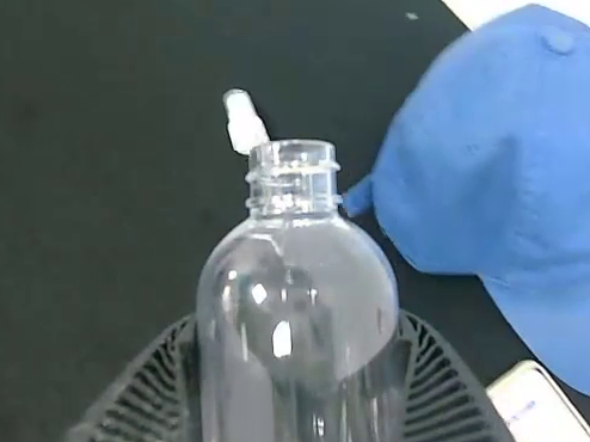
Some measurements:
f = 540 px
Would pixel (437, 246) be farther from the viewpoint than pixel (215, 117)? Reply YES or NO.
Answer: NO
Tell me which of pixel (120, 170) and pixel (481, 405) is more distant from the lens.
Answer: pixel (120, 170)
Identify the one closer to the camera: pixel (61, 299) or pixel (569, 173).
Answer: pixel (569, 173)
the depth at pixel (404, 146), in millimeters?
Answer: 314 millimeters
